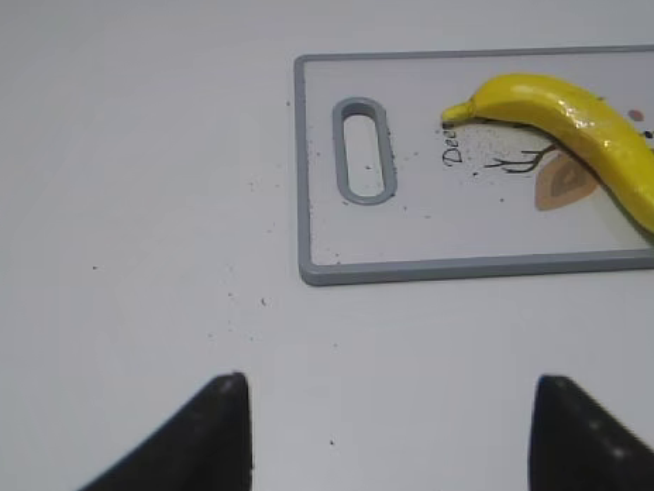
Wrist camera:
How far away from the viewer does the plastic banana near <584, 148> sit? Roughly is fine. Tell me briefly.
The plastic banana near <584, 148> lies at roughly 46 cm from the camera.

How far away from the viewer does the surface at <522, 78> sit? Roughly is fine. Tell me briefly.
The surface at <522, 78> lies at roughly 49 cm from the camera.

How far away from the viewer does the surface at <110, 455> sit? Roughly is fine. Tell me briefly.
The surface at <110, 455> lies at roughly 9 cm from the camera.

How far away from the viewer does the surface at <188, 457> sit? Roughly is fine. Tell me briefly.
The surface at <188, 457> lies at roughly 10 cm from the camera.

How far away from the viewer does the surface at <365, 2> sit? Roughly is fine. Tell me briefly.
The surface at <365, 2> lies at roughly 61 cm from the camera.

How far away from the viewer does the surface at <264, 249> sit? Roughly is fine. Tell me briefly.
The surface at <264, 249> lies at roughly 43 cm from the camera.

